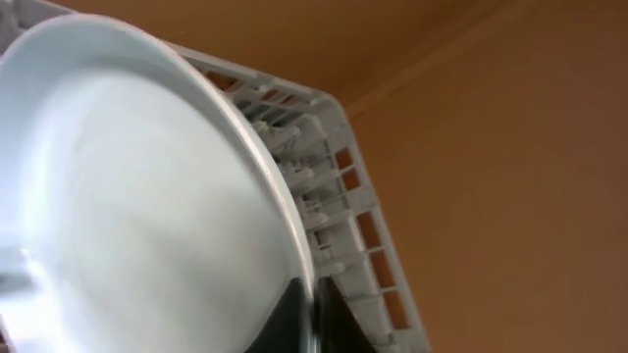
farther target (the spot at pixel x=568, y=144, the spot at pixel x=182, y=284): the spot at pixel x=568, y=144
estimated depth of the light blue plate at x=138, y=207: 157 millimetres
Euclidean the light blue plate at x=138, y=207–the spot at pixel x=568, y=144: 467 millimetres
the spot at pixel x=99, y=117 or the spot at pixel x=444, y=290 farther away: the spot at pixel x=444, y=290
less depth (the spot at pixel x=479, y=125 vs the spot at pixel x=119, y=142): the spot at pixel x=119, y=142
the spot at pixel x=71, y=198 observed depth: 169 millimetres
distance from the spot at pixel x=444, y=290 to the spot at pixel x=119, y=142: 448 millimetres
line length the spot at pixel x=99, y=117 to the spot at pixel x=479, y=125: 464 millimetres
